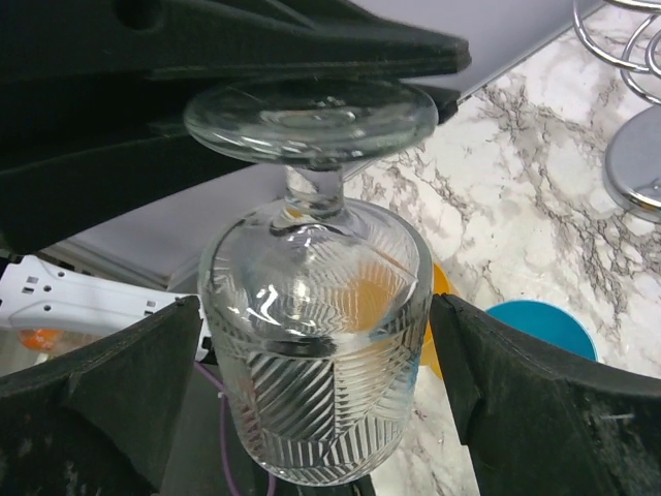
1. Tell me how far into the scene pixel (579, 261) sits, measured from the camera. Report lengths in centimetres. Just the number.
40.9
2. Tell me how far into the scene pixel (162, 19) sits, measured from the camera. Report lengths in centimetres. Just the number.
8.6
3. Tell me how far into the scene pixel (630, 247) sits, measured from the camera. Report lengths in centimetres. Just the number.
39.0
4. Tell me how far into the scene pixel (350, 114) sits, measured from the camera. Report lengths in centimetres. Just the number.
8.9
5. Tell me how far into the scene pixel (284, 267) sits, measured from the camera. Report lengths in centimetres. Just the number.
10.8
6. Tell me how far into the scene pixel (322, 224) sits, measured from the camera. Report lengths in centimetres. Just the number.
10.9
